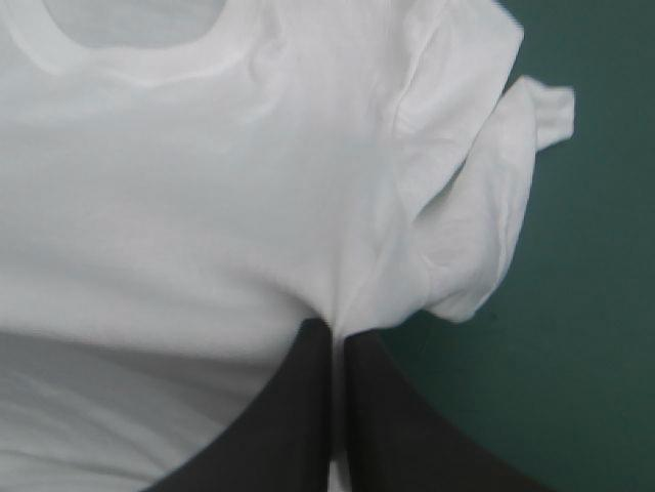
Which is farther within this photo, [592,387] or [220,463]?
[592,387]

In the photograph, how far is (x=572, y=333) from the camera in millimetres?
279

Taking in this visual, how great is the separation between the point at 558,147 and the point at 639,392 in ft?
0.456

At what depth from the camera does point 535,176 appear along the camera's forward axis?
0.933ft

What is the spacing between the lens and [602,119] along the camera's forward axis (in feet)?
0.920

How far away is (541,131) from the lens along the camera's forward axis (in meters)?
0.281

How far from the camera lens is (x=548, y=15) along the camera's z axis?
28.6cm

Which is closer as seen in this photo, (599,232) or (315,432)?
(315,432)

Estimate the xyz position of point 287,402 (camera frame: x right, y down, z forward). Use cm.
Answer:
(-0.6, 2.9, 8.3)

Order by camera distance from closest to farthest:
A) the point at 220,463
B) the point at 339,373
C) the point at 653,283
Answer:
the point at 220,463, the point at 339,373, the point at 653,283

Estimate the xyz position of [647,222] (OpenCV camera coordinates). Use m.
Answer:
(0.173, 0.000, 0.275)

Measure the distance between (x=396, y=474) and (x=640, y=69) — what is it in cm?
29.4

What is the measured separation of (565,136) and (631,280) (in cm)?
8.5

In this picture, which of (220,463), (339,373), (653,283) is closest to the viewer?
(220,463)

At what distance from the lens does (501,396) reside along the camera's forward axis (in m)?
0.284

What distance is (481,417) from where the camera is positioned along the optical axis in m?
0.285

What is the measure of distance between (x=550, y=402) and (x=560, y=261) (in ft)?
0.253

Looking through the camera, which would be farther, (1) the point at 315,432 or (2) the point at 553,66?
(2) the point at 553,66

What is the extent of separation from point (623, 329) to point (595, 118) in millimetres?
116

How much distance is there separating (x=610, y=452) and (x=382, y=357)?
24.9 cm

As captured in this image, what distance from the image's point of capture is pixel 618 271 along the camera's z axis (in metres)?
0.277

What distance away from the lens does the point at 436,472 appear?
62 millimetres

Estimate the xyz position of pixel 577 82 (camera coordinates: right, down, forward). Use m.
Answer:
(0.139, -0.077, 0.283)
